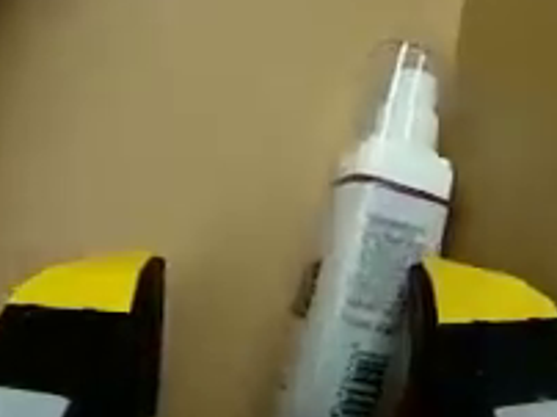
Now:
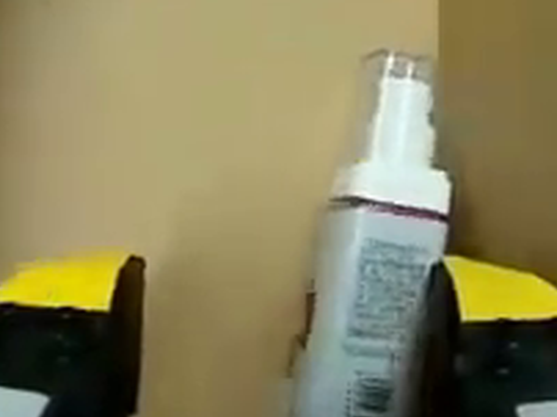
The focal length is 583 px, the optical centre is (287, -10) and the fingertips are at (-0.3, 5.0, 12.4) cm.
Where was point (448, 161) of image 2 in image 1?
[451, 151]
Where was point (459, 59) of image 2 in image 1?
[484, 59]
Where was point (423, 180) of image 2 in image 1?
[427, 165]
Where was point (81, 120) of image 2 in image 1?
[109, 79]
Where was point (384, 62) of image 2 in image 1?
[398, 50]
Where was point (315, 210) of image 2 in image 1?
[326, 189]
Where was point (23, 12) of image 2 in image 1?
out of view
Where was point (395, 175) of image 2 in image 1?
[402, 157]
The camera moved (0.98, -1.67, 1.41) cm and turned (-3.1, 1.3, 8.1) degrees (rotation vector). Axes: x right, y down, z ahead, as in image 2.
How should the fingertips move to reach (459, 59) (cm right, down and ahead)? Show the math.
Same point in image 1: (484, 59)
Lens distortion: small
Without the rotation = (484, 59) rotated by (3.1, -1.3, -8.1) degrees = (474, 0)
Shift in y = 0 − 59 = -59 px
Pixels from centre = 0 − (-10) = 10 px
Depth = (focal length × move down − pixels from centre × move ahead) ÷ shift = (583 × (-1.67) − 10 × 1.41) ÷ (-59) = (-973.61 − 14.1) ÷ (-59) = -987.71 ÷ (-59) = 16.7 cm
Right of the camera ≈ 5.1 cm
Down from the camera ≈ 2.0 cm
Offset = (right, down, depth) − fingertips = (5.1, 2.0, 16.7) − (-0.3, 5.0, 12.4) = (5.4, -3.0, 4.3) cm
Would the fingertips close on that exact spot? no
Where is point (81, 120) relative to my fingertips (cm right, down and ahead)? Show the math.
Same point in image 1: (109, 79)
Lens distortion: too large to triangulate
Depth by eye ≈ 15.1 cm
Right of the camera ≈ -5.7 cm
Down from the camera ≈ 3.6 cm
Offset = (right, down, depth) − fingertips = (-5.7, 3.6, 15.1) − (-0.3, 5.0, 12.4) = (-5.4, -1.4, 2.7) cm
Would the fingertips close on that exact spot? no
